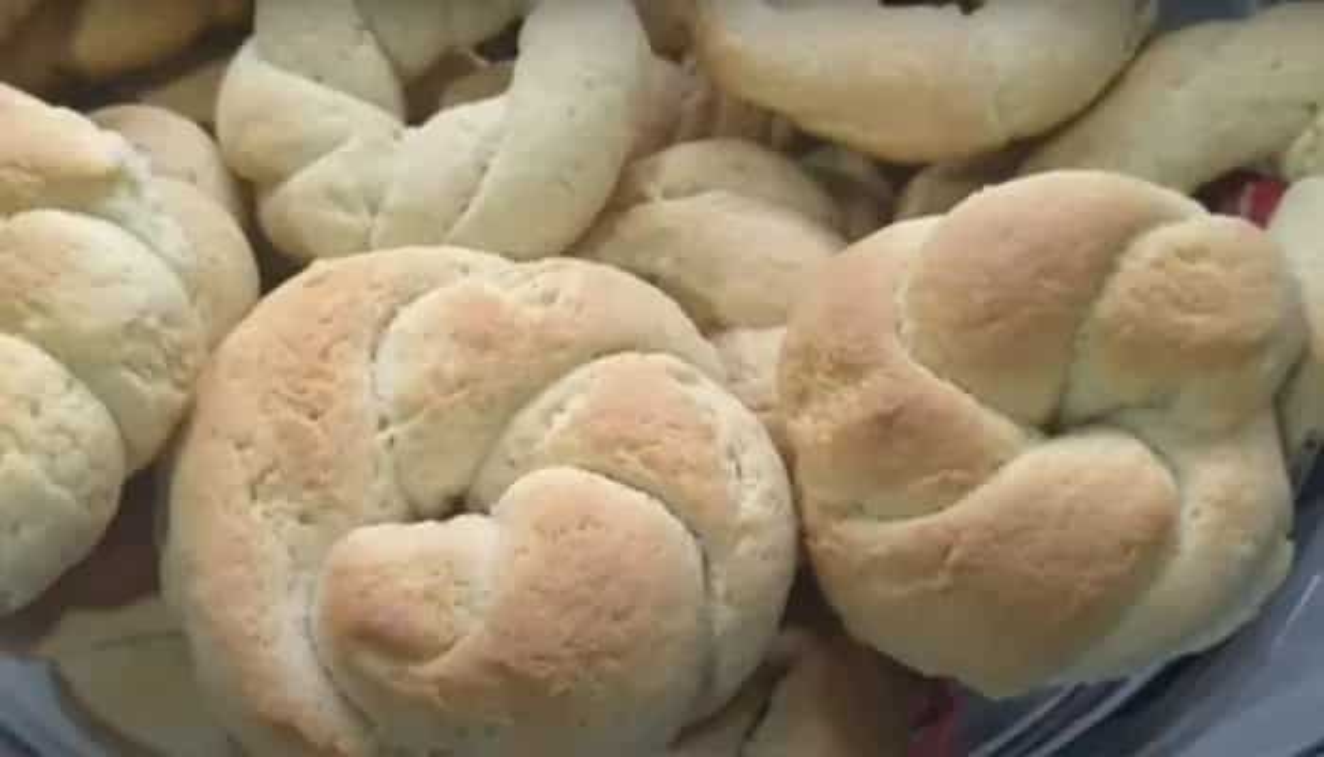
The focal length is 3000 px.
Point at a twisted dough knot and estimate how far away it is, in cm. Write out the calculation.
Location: (1046, 430)
Endpoints: (831, 597), (1281, 252)
Size in pixels = sqrt((1281 - 831)^2 + (597 - 252)^2) = 567 px
Actual size ≈ 7.0 cm
Depth = focal length * actual size / size in pixels = 3000 * 7.0 / 567 = 37.0 cm
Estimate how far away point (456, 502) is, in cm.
38.1
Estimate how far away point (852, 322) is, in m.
0.376
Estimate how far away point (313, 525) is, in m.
0.373
